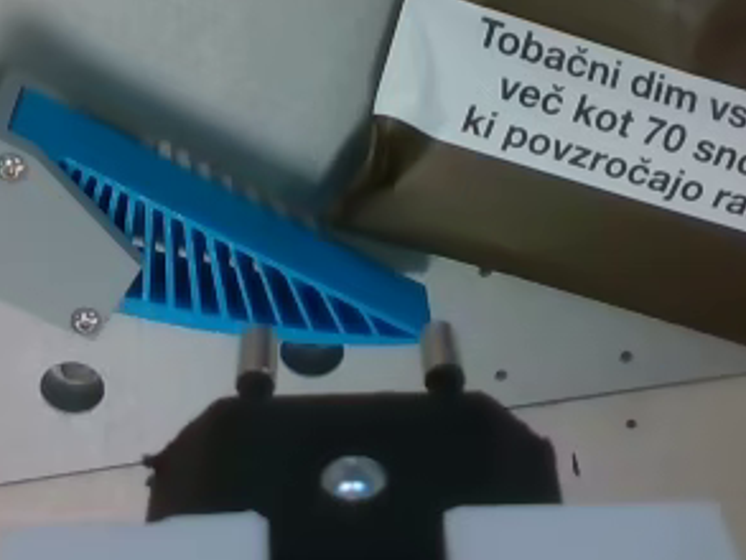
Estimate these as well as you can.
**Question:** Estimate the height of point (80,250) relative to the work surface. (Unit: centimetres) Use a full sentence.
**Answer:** Relative to the work surface, the height of point (80,250) is 4.2 centimeters.

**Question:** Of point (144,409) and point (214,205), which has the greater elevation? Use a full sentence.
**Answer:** The one that's higher is point (214,205).

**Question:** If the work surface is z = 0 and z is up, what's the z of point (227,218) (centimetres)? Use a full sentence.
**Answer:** Measured up from the work surface, point (227,218) is at 2.4 centimeters.

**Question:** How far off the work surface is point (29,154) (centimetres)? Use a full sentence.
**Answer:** Relative to the work surface, the height of point (29,154) is 4.1 centimeters.

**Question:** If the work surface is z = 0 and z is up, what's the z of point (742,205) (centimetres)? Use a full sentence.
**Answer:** Relative to the work surface, the height of point (742,205) is 1.6 centimeters.

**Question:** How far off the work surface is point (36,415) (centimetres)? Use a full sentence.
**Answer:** Point (36,415) is 0.0 centimeters above the work surface.

